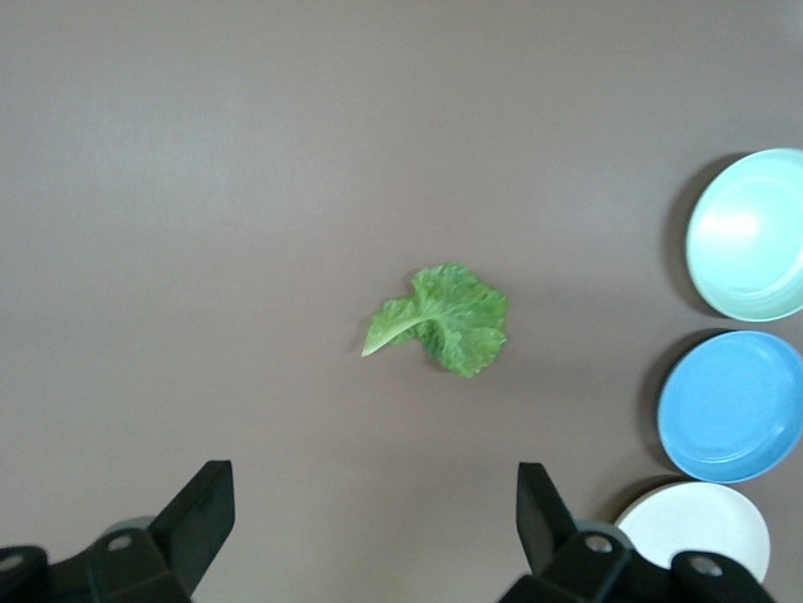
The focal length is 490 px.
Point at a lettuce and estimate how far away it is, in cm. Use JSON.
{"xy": [443, 322], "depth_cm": 54.4}
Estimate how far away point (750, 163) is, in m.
0.551
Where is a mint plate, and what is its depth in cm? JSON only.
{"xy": [750, 235], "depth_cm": 57.6}
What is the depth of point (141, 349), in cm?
54.5
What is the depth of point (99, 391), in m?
0.549
